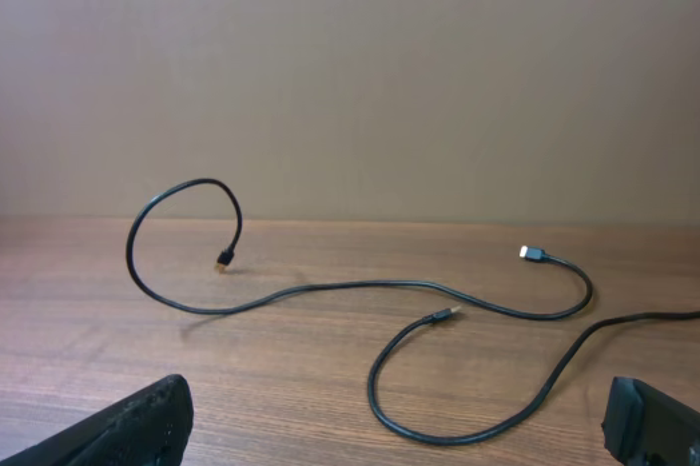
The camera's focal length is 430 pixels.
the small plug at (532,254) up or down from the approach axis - down
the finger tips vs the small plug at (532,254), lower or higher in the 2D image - lower
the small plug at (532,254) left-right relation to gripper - right
